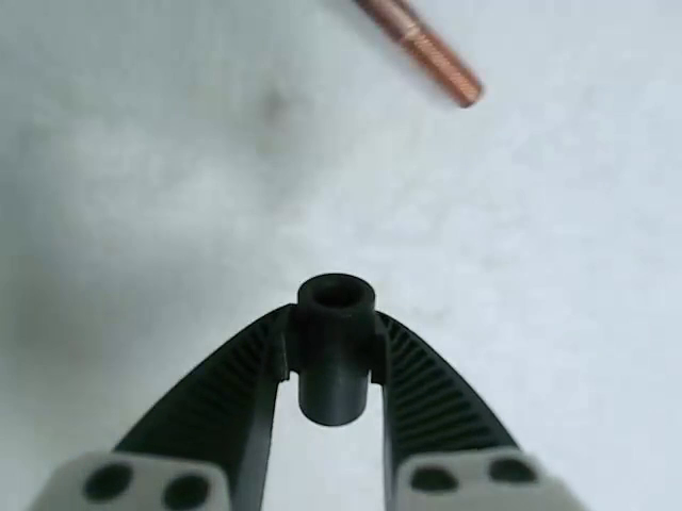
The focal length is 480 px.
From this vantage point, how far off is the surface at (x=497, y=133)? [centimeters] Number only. 15.3
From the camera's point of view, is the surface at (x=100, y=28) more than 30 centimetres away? No
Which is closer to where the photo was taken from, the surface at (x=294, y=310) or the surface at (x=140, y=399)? surface at (x=294, y=310)
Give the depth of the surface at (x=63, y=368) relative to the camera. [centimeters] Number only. 19.2
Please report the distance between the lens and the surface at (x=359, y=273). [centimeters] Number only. 17.4
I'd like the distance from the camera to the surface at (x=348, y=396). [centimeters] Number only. 13.5
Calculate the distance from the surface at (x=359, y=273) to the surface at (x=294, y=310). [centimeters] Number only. 4.4
